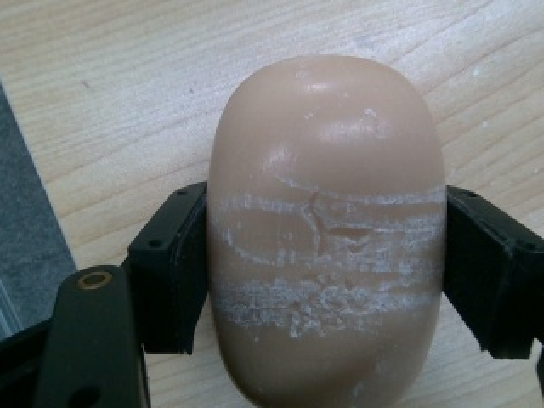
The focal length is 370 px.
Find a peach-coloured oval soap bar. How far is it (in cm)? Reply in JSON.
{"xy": [327, 216], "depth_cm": 7.4}
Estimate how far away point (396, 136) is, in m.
0.075
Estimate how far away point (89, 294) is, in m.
0.064
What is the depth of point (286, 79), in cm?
7.8
